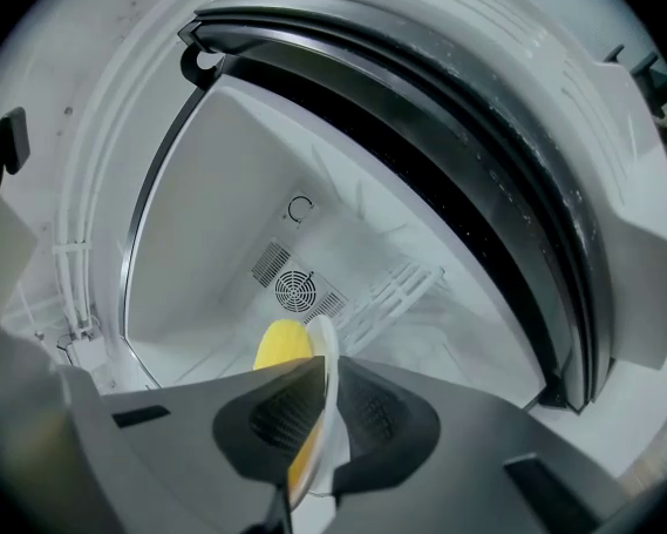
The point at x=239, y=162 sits 179 mm from the camera.
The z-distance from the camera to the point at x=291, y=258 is 329 mm.
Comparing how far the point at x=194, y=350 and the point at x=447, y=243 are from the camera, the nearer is the point at x=447, y=243.
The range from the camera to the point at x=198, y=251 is 230 mm.
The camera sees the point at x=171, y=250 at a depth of 180 mm.
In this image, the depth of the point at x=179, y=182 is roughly 134 mm.
